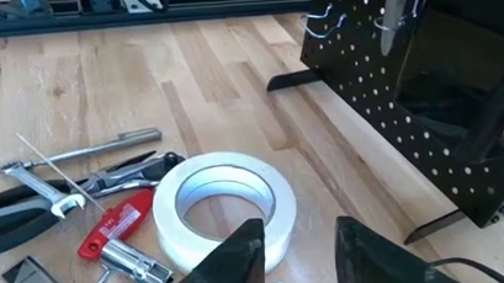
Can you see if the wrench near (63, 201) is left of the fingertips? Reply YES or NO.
YES
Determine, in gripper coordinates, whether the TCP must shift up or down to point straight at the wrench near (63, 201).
Move the gripper down.
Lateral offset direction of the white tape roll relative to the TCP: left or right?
Left, that's it.
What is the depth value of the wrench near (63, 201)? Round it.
Close to 31 cm.
